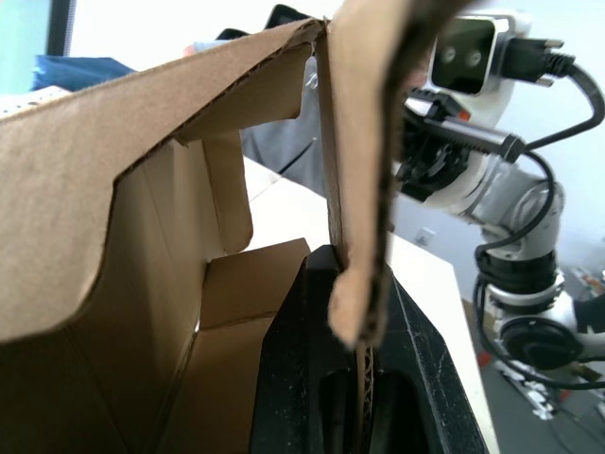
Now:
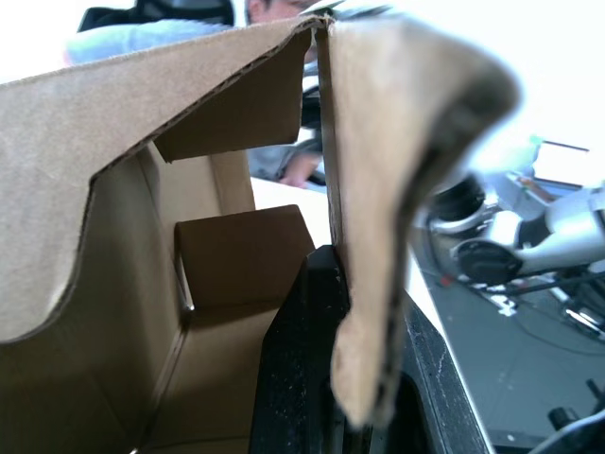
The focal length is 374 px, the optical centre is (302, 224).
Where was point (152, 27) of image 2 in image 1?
hidden
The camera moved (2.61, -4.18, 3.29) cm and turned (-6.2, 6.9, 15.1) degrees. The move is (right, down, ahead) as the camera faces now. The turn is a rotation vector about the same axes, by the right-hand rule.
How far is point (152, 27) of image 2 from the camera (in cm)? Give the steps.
Same point in image 1: hidden, so can't triangulate
Depth by eye ≈ 87.1 cm
